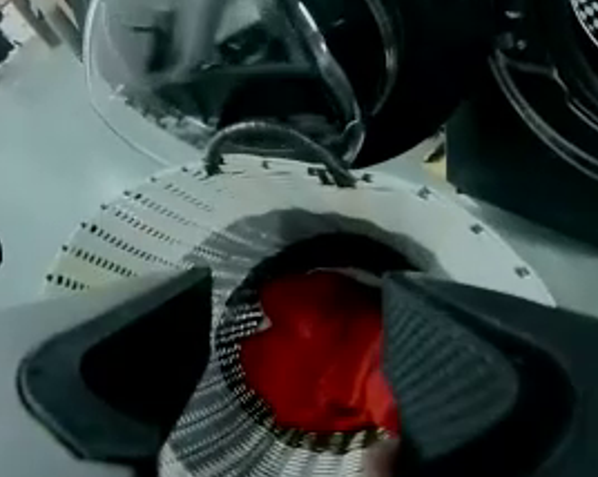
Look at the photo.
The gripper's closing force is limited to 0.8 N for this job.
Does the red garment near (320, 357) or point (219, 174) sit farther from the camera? The red garment near (320, 357)
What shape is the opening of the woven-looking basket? The basket's opening is round.
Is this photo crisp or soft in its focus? It looks soft and somewhat blurry.
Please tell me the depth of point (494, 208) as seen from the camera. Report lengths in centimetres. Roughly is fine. 60 cm
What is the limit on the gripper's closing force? The closing force is limited to 0.8 N.
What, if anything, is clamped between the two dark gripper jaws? Nothing; the jaws are open
